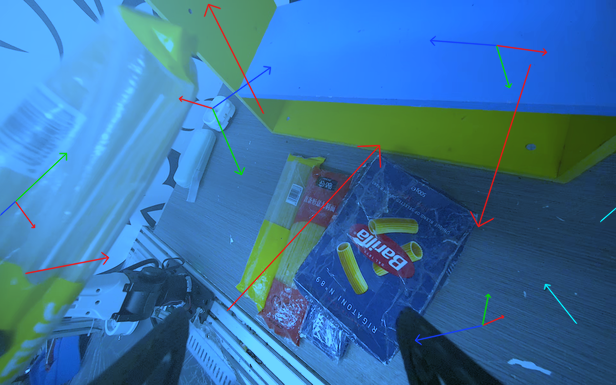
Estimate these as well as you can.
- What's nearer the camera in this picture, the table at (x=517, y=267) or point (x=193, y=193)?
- The table at (x=517, y=267).
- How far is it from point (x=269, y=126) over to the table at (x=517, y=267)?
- 0.490 metres.
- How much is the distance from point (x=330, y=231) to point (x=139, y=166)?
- 0.222 metres.
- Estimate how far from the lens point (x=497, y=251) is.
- 0.283 metres.
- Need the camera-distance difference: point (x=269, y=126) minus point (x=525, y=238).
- 0.252 metres.
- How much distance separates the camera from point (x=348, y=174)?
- 0.420 metres.
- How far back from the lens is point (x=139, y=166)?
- 0.122 metres.
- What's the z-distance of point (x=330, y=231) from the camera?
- 0.287 metres.
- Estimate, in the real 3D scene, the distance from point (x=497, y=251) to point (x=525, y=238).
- 0.034 metres.
